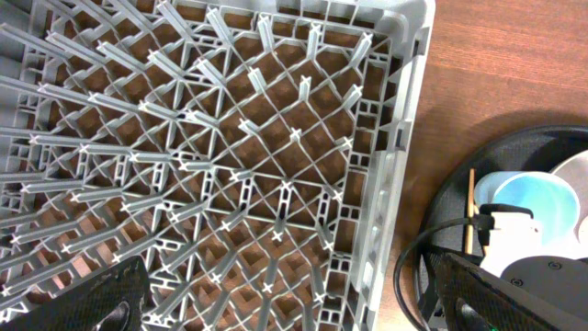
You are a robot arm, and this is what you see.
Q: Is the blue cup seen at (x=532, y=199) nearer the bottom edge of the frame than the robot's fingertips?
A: No.
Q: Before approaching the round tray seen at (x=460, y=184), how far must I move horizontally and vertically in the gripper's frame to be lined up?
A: Go 21.4 centimeters right and 11.8 centimeters down.
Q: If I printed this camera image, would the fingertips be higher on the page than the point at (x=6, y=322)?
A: Yes.
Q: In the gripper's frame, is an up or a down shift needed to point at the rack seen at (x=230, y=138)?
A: In the tool frame, the vertical direction toward the rack seen at (x=230, y=138) is down.
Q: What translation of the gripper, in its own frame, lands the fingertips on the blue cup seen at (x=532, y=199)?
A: You'd move 26.1 centimeters right, 10.3 centimeters down and 20.6 centimeters forward.
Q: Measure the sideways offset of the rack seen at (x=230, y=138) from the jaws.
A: That's 8.6 centimeters left.
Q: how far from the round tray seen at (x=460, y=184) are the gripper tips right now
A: Estimated at 36.1 centimeters.
